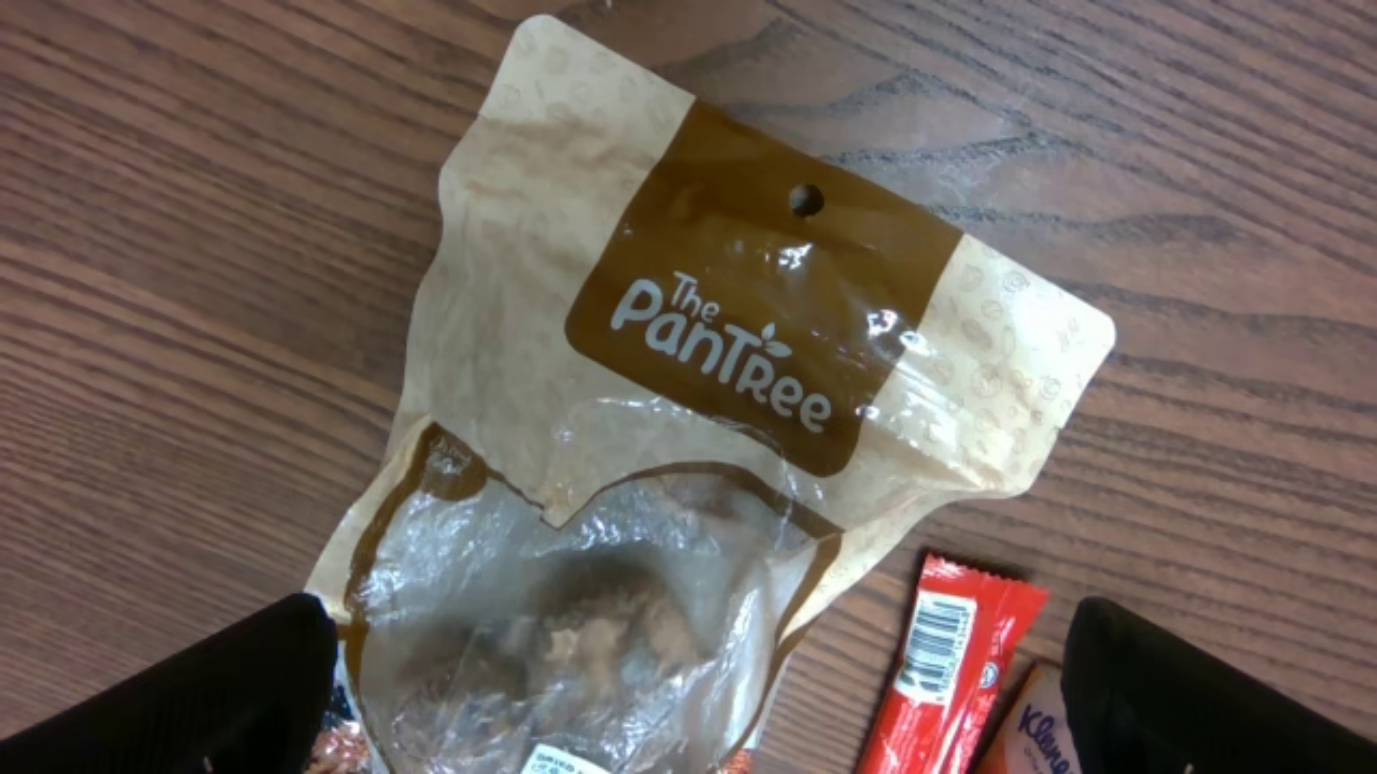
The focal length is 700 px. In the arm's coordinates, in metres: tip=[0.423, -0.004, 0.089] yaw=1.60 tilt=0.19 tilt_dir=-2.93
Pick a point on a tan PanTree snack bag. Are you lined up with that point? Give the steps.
Tan PanTree snack bag: pixel (739, 366)
Where the gripper would land: (697, 460)
Gap right in the picture ~ 0.009 m
Gap up in the picture ~ 0.022 m
Picture right, in the arm's axes = (cos(yaw), sin(yaw)) = (cos(1.60), sin(1.60)) = (-0.029, 1.000)
Picture up, in the arm's axes = (-sin(yaw), cos(yaw)) = (-1.000, -0.029)
Move = gap right * picture right + gap up * picture up = 0.009 * (-0.029, 1.000) + 0.022 * (-1.000, -0.029) = (-0.022, 0.008) m
New position = tip + move = (0.423, -0.004) + (-0.022, 0.008) = (0.401, 0.004) m
Length of the move = sqrt((-0.022)**2 + 0.008**2) = 0.023 m
Lined up (within 0.02 m)? 0.023 >= 0.02, so no
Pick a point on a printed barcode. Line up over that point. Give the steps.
Printed barcode: pixel (939, 633)
Where the gripper would land: (697, 460)
Gap right in the picture ~ 0.065 m
Gap up in the picture ~ -0.056 m
Picture right, in the arm's axes = (cos(yaw), sin(yaw)) = (cos(1.60), sin(1.60)) = (-0.029, 1.000)
Picture up, in the arm's axes = (-sin(yaw), cos(yaw)) = (-1.000, -0.029)
Move = gap right * picture right + gap up * picture up = 0.065 * (-0.029, 1.000) + (-0.056) * (-1.000, -0.029) = (0.054, 0.067) m
New position = tip + move = (0.423, -0.004) + (0.054, 0.067) = (0.477, 0.063) m
Length of the move = sqrt(0.054**2 + 0.067**2) = 0.086 m
Lined up already (within 0.02 m)? 0.086 >= 0.02, so no
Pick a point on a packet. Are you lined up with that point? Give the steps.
Packet: pixel (977, 609)
Where the gripper would land: (697, 460)
Gap right in the picture ~ 0.076 m
Gap up in the picture ~ -0.049 m
Picture right, in the arm's axes = (cos(yaw), sin(yaw)) = (cos(1.60), sin(1.60)) = (-0.029, 1.000)
Picture up, in the arm's axes = (-sin(yaw), cos(yaw)) = (-1.000, -0.029)
Move = gap right * picture right + gap up * picture up = 0.076 * (-0.029, 1.000) + (-0.049) * (-1.000, -0.029) = (0.047, 0.077) m
New position = tip + move = (0.423, -0.004) + (0.047, 0.077) = (0.470, 0.073) m
Length of the move = sqrt(0.047**2 + 0.077**2) = 0.090 m
Lined up (within 0.02 m)? 0.090 >= 0.02, so no
